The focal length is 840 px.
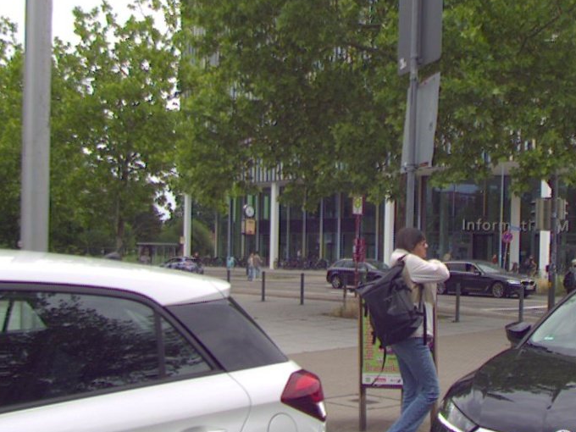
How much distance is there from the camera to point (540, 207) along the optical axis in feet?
75.6

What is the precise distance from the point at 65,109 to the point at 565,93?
17.1 m

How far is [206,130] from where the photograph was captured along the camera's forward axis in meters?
21.0

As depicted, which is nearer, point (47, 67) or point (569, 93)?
point (47, 67)

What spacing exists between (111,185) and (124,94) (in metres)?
3.21

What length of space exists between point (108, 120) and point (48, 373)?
24818 mm

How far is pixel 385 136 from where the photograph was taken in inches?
668

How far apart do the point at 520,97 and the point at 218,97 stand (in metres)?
6.17

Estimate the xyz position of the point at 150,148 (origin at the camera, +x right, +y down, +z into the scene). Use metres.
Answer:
(-4.42, -2.06, 27.26)

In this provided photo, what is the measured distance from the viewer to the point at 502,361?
4674 mm

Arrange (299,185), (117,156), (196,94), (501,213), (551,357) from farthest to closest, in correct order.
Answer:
(501,213) > (117,156) > (299,185) > (196,94) > (551,357)

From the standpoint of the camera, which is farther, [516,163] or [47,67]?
[516,163]

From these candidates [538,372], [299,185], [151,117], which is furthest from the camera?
[151,117]

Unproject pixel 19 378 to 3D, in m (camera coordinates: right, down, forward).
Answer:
(-1.25, 0.73, 3.88)

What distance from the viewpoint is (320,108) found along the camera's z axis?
19.3 metres

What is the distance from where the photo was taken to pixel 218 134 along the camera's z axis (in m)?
17.9

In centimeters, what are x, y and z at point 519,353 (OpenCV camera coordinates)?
(132, 75, 474)

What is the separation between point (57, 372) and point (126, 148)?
2721 centimetres

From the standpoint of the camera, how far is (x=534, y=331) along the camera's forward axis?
17.4 ft

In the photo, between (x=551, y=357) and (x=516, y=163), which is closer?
(x=551, y=357)

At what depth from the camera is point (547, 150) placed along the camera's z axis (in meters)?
15.7

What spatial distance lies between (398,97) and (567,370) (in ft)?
39.3

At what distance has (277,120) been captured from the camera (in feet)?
59.9
